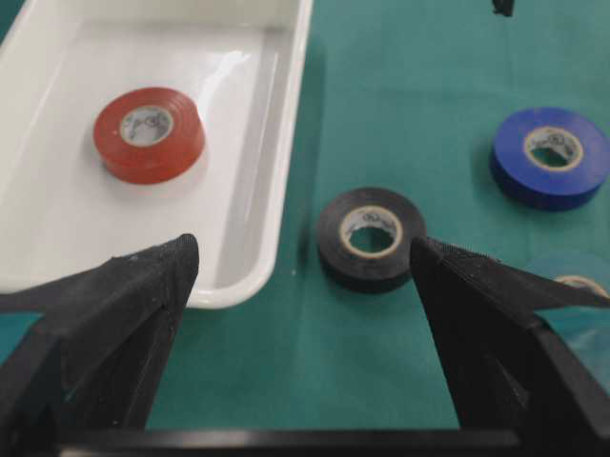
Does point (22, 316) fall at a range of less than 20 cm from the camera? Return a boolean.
true
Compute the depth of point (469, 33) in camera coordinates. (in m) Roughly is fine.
0.49 m
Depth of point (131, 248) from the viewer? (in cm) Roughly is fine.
39 cm
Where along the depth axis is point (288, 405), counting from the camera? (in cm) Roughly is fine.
33 cm
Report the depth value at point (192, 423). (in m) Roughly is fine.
0.33 m
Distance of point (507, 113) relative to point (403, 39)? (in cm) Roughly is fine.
11 cm
